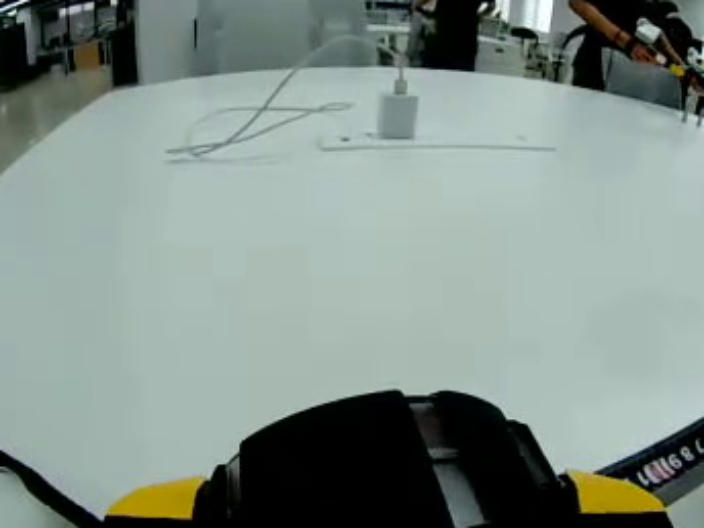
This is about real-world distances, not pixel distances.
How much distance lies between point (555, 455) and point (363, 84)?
2.521 ft

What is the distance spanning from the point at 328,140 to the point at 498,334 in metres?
0.33

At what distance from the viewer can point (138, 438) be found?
15.9 cm

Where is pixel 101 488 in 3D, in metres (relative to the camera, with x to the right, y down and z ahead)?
(-0.104, 0.087, 0.136)

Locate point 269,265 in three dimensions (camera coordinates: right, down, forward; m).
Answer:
(-0.052, 0.000, 0.270)

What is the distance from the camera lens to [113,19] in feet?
12.78

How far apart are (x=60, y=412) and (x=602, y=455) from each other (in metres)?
0.25

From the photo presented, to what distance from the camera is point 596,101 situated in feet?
3.04

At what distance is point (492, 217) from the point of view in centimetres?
33.2

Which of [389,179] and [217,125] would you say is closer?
[389,179]

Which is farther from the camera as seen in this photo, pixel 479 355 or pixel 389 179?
pixel 389 179

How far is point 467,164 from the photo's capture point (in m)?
0.43

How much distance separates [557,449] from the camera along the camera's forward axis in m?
0.16

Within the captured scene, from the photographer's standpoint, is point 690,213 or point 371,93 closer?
point 690,213

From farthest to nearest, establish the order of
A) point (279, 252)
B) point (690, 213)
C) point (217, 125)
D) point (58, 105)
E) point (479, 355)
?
point (58, 105), point (217, 125), point (690, 213), point (279, 252), point (479, 355)

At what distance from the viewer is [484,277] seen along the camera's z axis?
26.3cm

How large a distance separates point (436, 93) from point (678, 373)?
2.222 feet

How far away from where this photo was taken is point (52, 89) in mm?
3894

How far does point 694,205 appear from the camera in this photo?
0.40m

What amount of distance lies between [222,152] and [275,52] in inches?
28.37

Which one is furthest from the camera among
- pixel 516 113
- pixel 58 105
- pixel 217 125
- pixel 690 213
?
pixel 58 105

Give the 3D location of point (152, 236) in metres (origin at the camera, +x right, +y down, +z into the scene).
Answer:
(-0.150, -0.022, 0.301)

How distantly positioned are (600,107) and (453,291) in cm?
88.9
